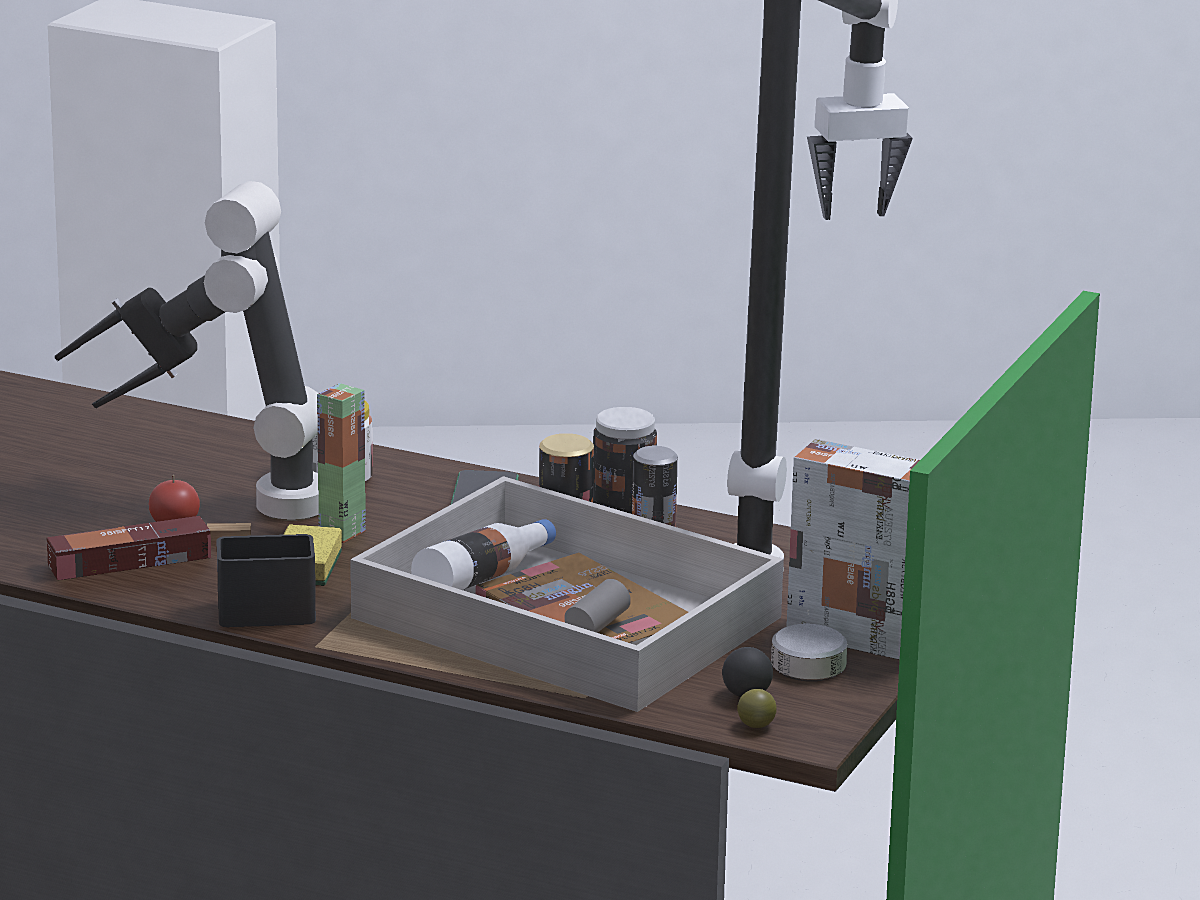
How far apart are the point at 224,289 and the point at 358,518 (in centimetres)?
32.3

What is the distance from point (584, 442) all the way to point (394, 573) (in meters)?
0.358

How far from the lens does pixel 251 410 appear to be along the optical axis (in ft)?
19.446

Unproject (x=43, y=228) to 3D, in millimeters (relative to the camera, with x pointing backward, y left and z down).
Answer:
(-6660, 1008, -401)

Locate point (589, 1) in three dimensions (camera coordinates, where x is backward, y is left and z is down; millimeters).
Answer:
(-6566, 19, -801)

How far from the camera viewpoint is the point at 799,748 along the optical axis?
3985mm

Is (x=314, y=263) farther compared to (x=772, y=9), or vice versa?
(x=314, y=263)

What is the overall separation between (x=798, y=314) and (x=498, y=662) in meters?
2.765

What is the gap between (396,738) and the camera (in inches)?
146.39

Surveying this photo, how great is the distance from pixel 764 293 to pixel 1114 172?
104.72 inches

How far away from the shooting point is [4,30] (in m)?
6.510

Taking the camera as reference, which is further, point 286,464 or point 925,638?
point 286,464

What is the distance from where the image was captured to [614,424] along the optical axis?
4.490 meters

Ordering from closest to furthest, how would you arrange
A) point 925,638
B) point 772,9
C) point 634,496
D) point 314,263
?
point 925,638, point 772,9, point 634,496, point 314,263

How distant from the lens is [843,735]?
158.07 inches

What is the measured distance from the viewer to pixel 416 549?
14.188ft

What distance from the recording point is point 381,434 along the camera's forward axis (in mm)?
6825
